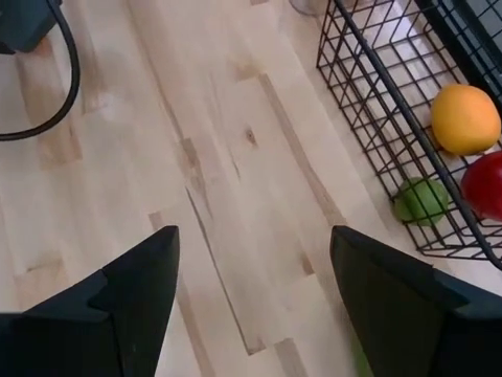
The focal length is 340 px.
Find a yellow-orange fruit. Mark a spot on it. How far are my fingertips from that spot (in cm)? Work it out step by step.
Where the fingertips would meet: at (263, 243), depth: about 10.9 cm
Yellow-orange fruit: at (464, 113), depth: about 33.1 cm
Ahead = object depth - fingertip depth = 33.1 - 10.9 = 22.2 cm
Right of the fingertips: about 22.1 cm
Down from the fingertips: about -9.0 cm
Total distance = sqrt(ahead^2 + right^2 + down^2) = sqrt(22.2^2 + 22.1^2 + (-9.0)^2) = 32.6 cm
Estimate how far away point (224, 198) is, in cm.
34.5
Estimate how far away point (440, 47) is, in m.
0.416
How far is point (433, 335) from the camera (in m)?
0.063
